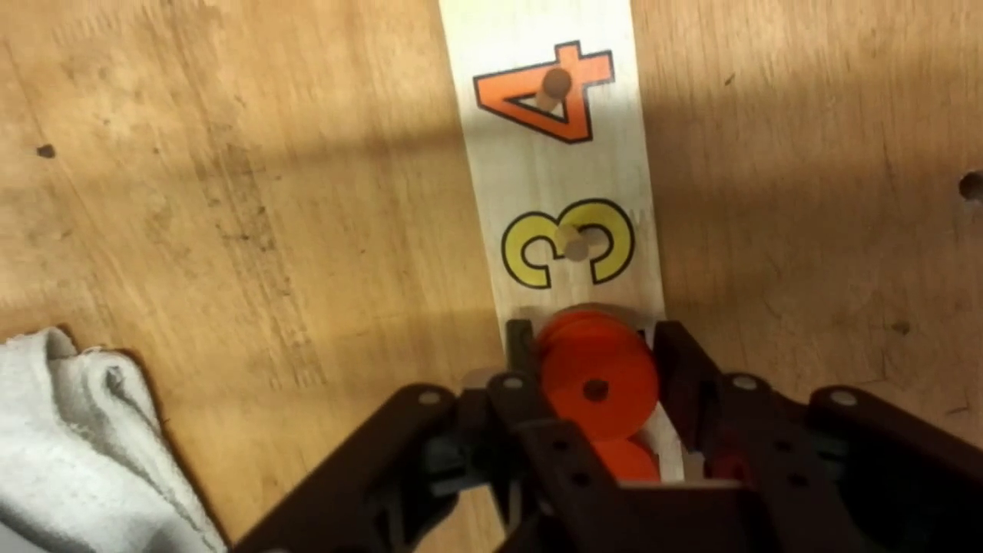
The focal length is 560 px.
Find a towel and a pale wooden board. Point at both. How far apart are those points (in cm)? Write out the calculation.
Towel: pixel (97, 494), depth ≈ 21.1 cm
Pale wooden board: pixel (537, 173), depth ≈ 18.2 cm
Gap across the image ≈ 19.9 cm
Depth gap = 21.1 - 18.2 = 2.9 cm
Distance = sqrt(gap across the image^2 + depth gap^2) = sqrt(19.9^2 + 2.9^2) = 20.1 cm
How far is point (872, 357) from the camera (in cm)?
19.0
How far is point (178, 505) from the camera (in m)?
0.213
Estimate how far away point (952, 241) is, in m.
0.180
